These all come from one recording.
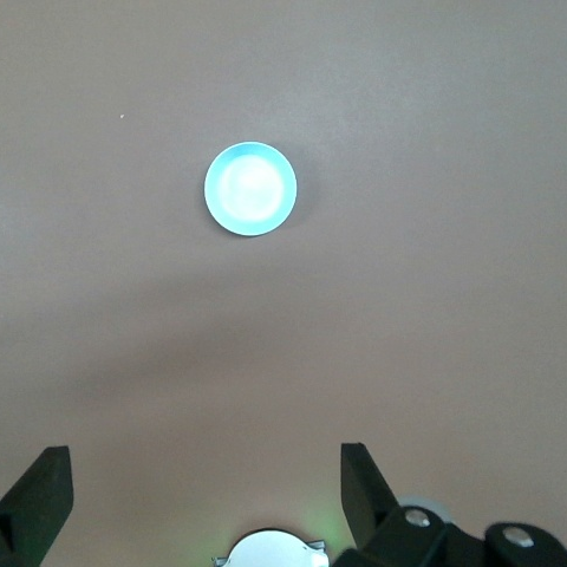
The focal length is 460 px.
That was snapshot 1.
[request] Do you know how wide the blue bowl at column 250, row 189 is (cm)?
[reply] 12.3
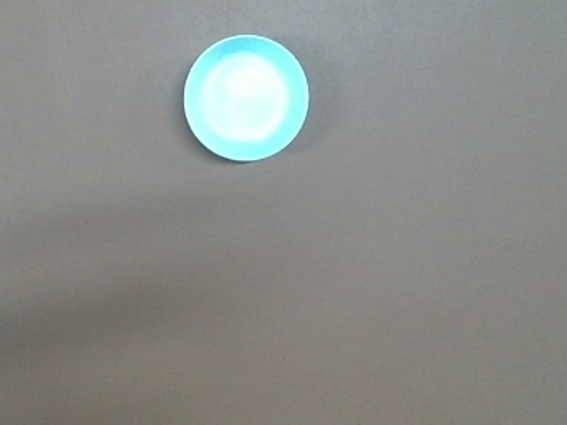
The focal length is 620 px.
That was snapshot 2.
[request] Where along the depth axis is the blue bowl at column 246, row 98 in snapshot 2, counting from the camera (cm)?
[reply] 62.5
